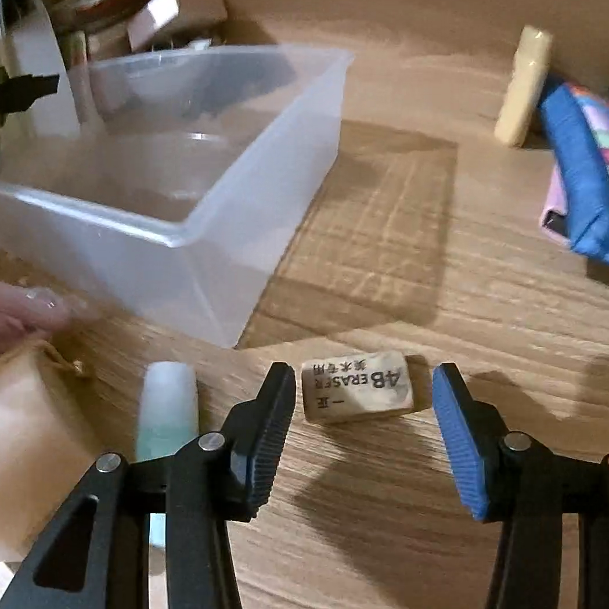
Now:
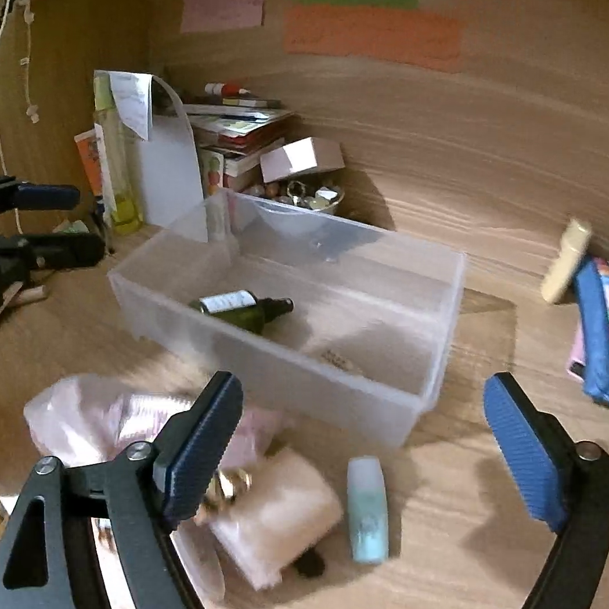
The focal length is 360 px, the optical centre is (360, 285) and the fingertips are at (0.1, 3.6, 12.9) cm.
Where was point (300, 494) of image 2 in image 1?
[5, 414]
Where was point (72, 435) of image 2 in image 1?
out of view
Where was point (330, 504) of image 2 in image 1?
[45, 433]
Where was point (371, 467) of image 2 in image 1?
[173, 380]
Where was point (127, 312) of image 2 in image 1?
out of view
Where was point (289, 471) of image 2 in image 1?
[6, 379]
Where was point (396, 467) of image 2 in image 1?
[228, 382]
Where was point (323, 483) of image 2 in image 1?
[44, 399]
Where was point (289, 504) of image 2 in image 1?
out of view
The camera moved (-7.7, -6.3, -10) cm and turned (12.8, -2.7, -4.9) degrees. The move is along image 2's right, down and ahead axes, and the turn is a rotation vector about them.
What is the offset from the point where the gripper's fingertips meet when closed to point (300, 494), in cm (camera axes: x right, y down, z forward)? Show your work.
Same point in image 1: (5, 414)
Lens distortion: too large to triangulate
Depth ~ 15.8 cm
Right of the camera ~ -3.1 cm
Down from the camera ~ 10.5 cm
Offset = (right, down, depth) - fingertips = (-3.1, 10.5, 15.8) - (0.1, 3.6, 12.9) = (-3.2, 6.9, 2.9) cm
Is that point where the fingertips would close? no
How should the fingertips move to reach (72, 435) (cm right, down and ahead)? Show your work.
Same point in image 1: out of view, so can't triangulate
Depth ~ 13.3 cm
Right of the camera ~ -15.4 cm
Down from the camera ~ 8.0 cm
Offset = (right, down, depth) - fingertips = (-15.4, 8.0, 13.3) - (0.1, 3.6, 12.9) = (-15.5, 4.4, 0.4) cm
Is that point where the fingertips would close? no
